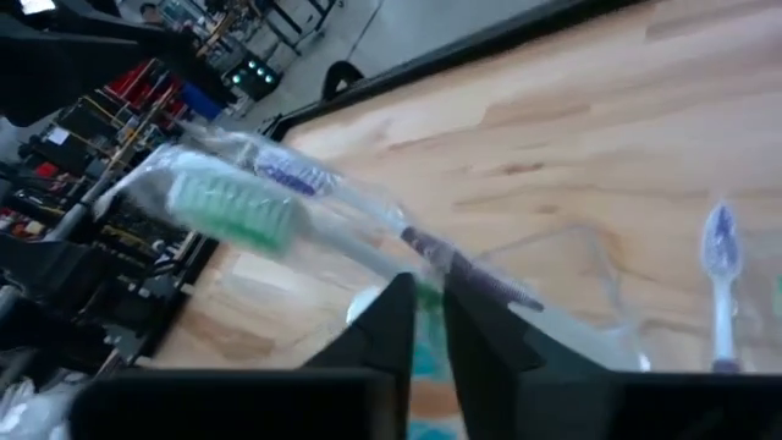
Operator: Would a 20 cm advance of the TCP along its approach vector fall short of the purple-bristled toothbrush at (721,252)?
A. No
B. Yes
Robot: A
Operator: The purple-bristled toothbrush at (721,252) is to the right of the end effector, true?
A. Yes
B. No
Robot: A
